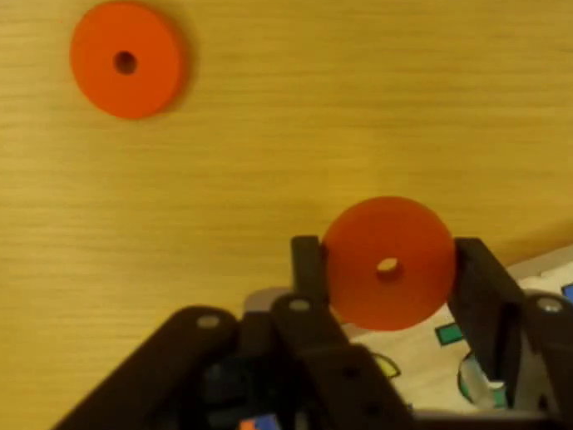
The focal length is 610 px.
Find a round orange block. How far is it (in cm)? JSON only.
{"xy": [390, 228], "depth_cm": 15.8}
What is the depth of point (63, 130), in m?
0.21
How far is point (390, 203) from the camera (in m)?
0.16
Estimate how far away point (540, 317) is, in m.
0.12
